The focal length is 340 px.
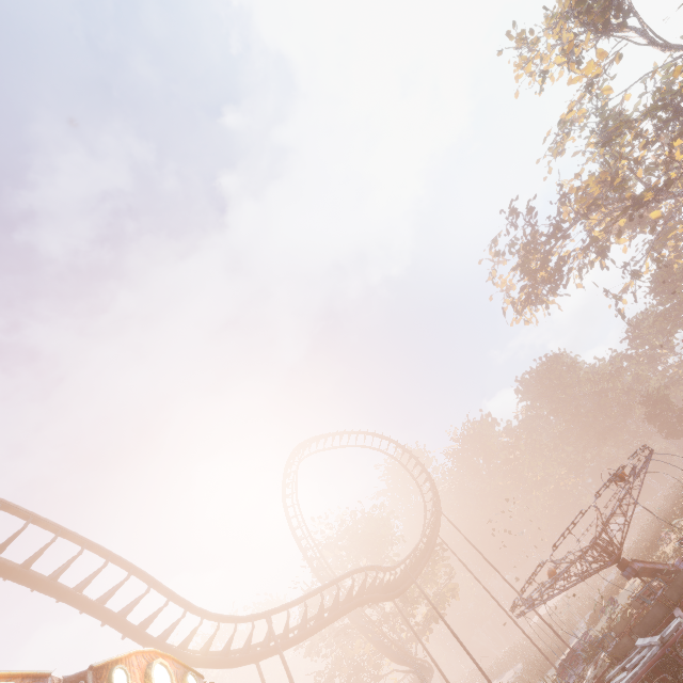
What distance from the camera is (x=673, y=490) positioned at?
45.1 meters

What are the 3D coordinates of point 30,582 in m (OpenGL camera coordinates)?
(-9.42, -7.29, -10.34)

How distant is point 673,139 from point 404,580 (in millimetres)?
44286

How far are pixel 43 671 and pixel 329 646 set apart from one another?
3708cm

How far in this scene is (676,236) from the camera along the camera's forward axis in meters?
45.2

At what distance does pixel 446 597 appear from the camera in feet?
108

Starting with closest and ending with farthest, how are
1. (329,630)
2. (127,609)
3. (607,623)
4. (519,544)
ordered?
(127,609) < (607,623) < (329,630) < (519,544)

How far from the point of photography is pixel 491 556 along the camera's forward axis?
63312 mm

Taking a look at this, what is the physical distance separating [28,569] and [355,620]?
2561 cm

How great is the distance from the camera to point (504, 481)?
224 ft

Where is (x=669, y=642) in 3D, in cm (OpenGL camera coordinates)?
(941, -865, -980)

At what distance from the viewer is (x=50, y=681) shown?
267cm

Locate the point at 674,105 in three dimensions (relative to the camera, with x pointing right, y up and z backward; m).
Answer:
(27.39, 19.41, -28.05)

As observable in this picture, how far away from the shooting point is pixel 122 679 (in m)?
3.06

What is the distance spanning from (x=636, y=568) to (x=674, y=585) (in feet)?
10.6

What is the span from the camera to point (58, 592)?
10.7 meters

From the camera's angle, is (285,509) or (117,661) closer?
(117,661)

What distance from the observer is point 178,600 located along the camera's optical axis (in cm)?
1275

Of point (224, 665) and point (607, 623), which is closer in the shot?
point (224, 665)

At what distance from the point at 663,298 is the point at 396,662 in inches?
2499

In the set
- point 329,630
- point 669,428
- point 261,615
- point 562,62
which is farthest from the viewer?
point 669,428

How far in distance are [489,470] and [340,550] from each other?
56707 millimetres

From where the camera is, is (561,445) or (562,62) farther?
(561,445)
